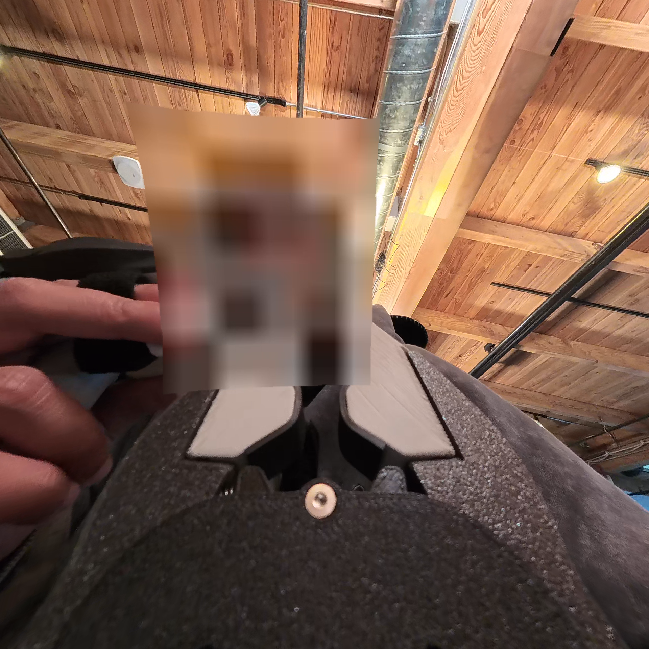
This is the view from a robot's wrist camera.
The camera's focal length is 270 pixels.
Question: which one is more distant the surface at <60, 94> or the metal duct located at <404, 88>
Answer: the surface at <60, 94>

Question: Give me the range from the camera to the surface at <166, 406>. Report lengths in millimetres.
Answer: approx. 144 millimetres

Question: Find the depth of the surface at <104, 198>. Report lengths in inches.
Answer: approx. 121.6 inches

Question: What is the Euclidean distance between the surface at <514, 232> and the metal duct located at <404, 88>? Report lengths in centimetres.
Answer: approx. 176.0 centimetres

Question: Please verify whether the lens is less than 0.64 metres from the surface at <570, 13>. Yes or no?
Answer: no

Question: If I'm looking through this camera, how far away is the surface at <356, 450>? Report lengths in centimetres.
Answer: approx. 7.3 centimetres

